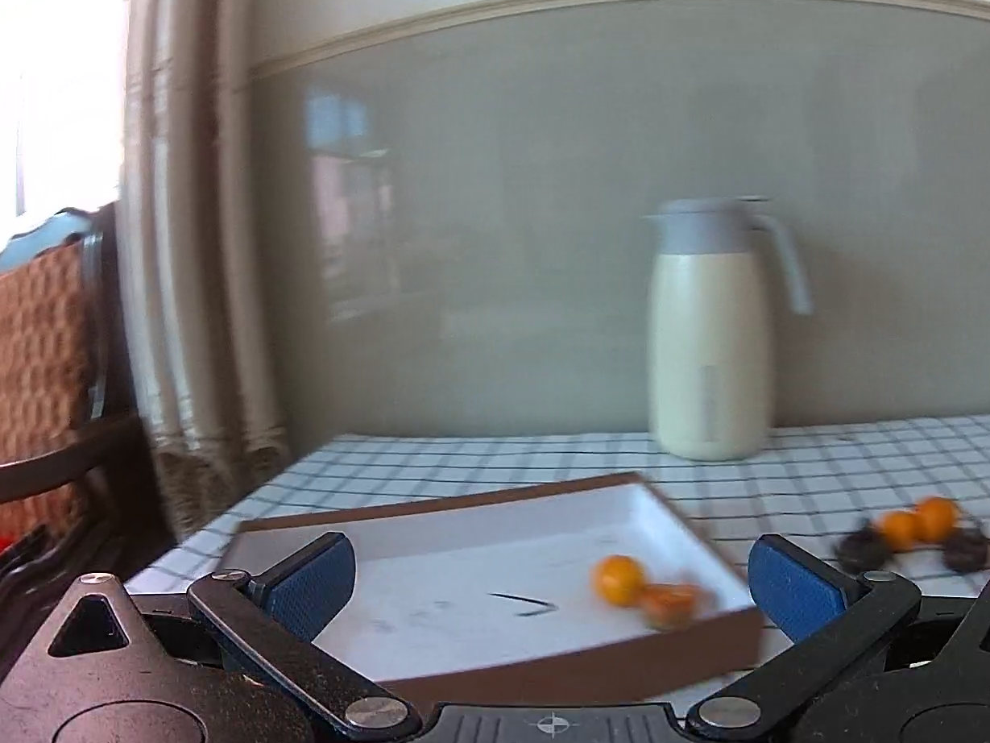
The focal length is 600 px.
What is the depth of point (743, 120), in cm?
64.5
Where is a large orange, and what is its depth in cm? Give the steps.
Location: (619, 577)
Edges: (608, 602), (629, 557)
Size in the image = √((629 − 608)² + (602 − 557)²) = 50 px
Physical size ≈ 3.2 cm
Distance from the camera = focal length × physical size ÷ size in the image = 600 × 3.2 ÷ 50 = 38.4 cm
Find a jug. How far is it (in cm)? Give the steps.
Location: (708, 308)
Edges: (728, 458), (733, 198)
Size in the image = √((733 − 728)² + (458 − 198)²) = 260 px
Physical size ≈ 27.1 cm
Distance from the camera = focal length × physical size ÷ size in the image = 600 × 27.1 ÷ 260 = 62.5 cm
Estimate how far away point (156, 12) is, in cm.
57.9
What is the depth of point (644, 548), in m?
0.453
